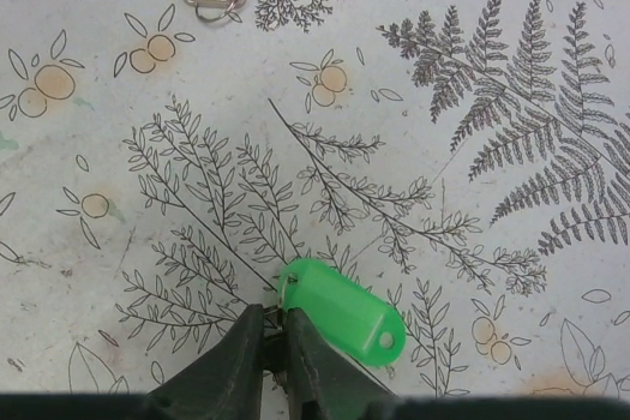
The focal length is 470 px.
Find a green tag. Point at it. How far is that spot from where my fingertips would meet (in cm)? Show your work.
Where the fingertips would meet: pixel (274, 319), depth ≈ 14.9 cm
Green tag: pixel (353, 321), depth ≈ 14.7 cm
Ahead = object depth − fingertip depth = 14.7 − 14.9 = -0.2 cm
Right of the fingertips ≈ 2.5 cm
Down from the fingertips ≈ 0.0 cm
Straight-line distance = √(ahead² + right² + down²) = √((-0.2)² + 2.5² + 0.0²) = 2.5 cm
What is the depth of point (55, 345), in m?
0.144
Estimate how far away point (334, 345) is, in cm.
14.9
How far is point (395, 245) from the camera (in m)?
0.165
